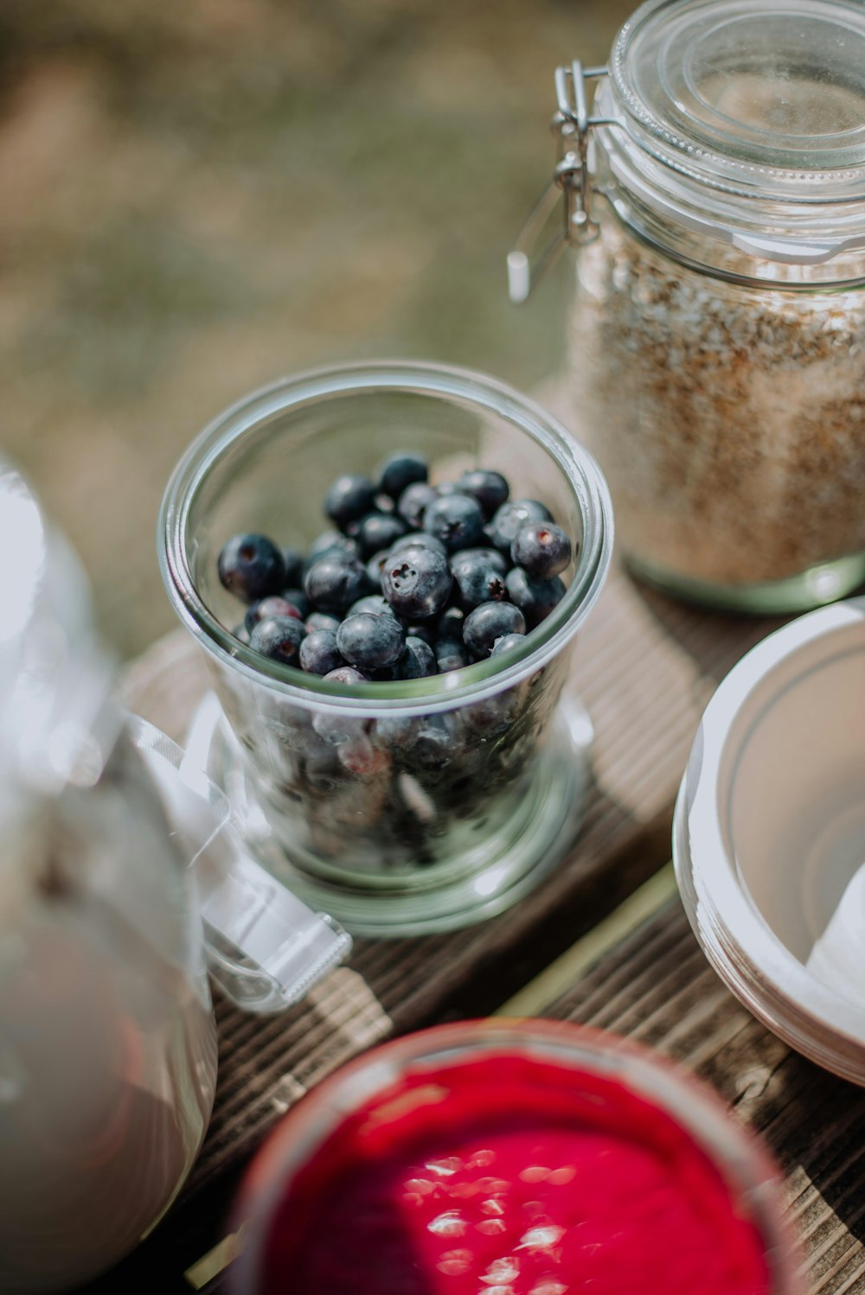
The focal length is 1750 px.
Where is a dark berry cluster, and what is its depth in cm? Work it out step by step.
Location: (403, 577)
Opposite edges: (247, 606), (571, 544)
Span in the image = √((571 - 247)² + (606 - 544)²) = 330 px
True span ≈ 7.4 cm
Distance = focal length × true span / span in the image = 1750 × 7.4 / 330 = 39.2 cm
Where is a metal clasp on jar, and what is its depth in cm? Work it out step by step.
Location: (560, 185)
Opposite edges: (523, 299), (591, 69)
Span in the image = √((591 - 523)² + (299 - 69)²) = 240 px
True span ≈ 5.7 cm
Distance = focal length × true span / span in the image = 1750 × 5.7 / 240 = 41.6 cm
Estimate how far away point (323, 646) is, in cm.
37.9
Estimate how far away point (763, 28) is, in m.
0.40
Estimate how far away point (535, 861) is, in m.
0.41
